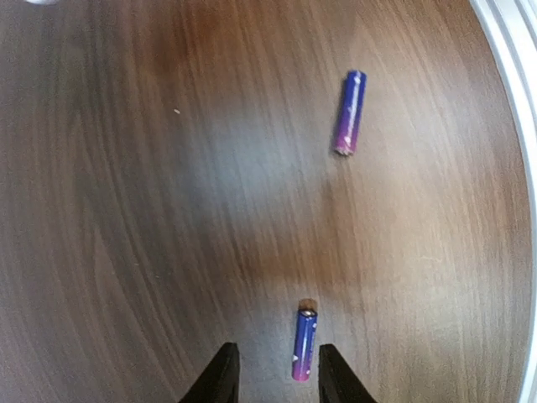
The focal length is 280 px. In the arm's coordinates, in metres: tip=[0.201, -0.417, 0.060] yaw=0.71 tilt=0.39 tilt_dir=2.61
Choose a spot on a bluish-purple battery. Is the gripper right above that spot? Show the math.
Bluish-purple battery: pixel (306, 322)
Going straight down, the gripper lands at: (291, 304)
Gap right in the image ≈ 0.009 m
Gap up in the image ≈ -0.008 m
Image right, in the arm's axes = (cos(yaw), sin(yaw)) = (cos(0.71), sin(0.71)) = (0.758, 0.652)
Image up, in the arm's axes = (-sin(yaw), cos(yaw)) = (-0.652, 0.758)
Move = gap right × image right + gap up × image up = 0.009 × (0.758, 0.652) + (-0.008) × (-0.652, 0.758) = (0.012, 0.000) m
Goal = tip + move = (0.201, -0.417) + (0.012, 0.000) = (0.213, -0.417) m
Distance to move = √(0.012² + 0.000²) = 0.012 m
Lined up (within 0.02 m)? 0.012 < 0.02, so yes
